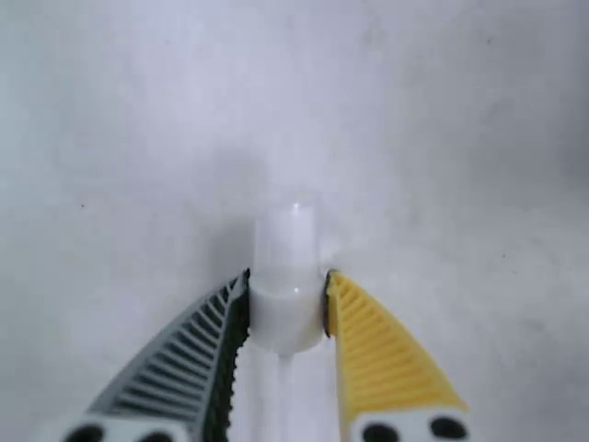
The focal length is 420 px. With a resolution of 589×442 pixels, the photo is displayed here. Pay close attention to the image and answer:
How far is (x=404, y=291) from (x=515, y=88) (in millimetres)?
73

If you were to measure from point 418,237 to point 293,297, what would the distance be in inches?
1.92

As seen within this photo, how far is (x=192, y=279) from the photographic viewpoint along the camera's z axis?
0.147 metres

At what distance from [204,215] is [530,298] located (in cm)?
11.2

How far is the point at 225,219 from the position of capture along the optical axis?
14.4 cm

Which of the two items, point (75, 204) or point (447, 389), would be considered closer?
point (447, 389)

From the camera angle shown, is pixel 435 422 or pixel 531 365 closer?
pixel 435 422

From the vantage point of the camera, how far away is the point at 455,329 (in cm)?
14.1

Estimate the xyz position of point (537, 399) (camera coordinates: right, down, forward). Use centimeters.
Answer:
(8.5, 6.1, 14.0)

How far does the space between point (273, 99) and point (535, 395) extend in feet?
0.434

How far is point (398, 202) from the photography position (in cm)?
13.8

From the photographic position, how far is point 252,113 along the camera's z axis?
13.9cm

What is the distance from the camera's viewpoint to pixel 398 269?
0.459 feet

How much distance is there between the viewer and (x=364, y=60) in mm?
135

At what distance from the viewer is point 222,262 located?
14.6 cm

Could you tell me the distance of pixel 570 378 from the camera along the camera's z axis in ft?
0.452

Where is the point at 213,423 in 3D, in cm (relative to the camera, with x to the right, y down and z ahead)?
(-1.4, 3.9, 8.0)

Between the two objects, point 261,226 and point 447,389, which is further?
point 261,226

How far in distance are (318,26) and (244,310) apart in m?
0.092

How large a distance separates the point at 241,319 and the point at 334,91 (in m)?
0.078

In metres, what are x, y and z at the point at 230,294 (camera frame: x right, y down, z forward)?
(-0.016, 0.022, 0.117)
